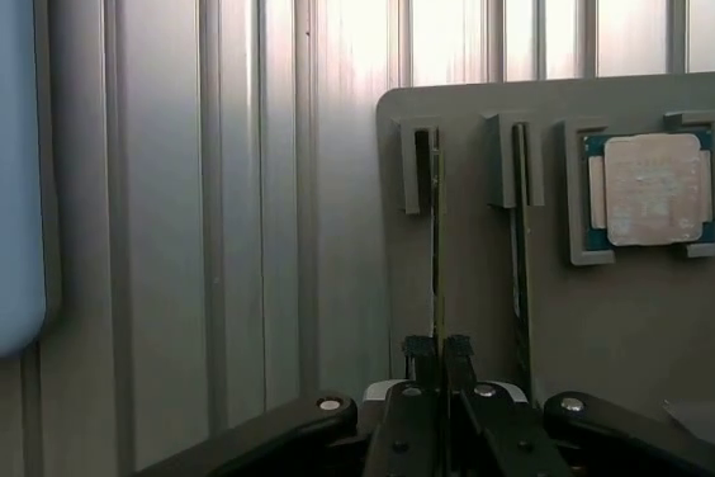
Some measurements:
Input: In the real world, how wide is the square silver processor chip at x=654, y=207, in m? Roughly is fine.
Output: 0.04 m.
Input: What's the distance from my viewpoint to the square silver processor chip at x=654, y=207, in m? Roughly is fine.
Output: 0.19 m.
